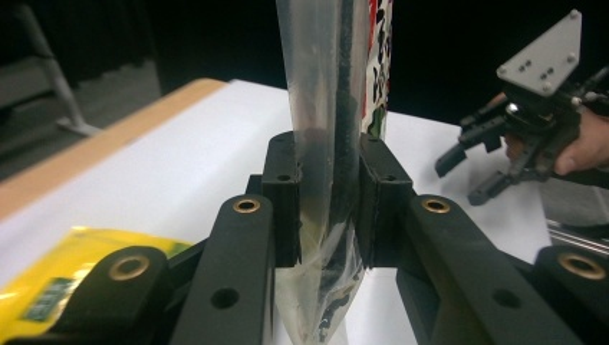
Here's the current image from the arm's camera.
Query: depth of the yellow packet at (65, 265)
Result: Approx. 24.7 cm.
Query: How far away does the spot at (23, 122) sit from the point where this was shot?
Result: Approx. 168.8 cm.
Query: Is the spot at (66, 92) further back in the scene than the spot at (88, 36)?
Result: No.
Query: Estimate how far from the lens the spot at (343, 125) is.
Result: Approx. 8.3 cm.
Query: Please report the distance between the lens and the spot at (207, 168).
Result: Approx. 38.6 cm.
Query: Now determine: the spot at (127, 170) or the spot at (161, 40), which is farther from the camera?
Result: The spot at (161, 40).
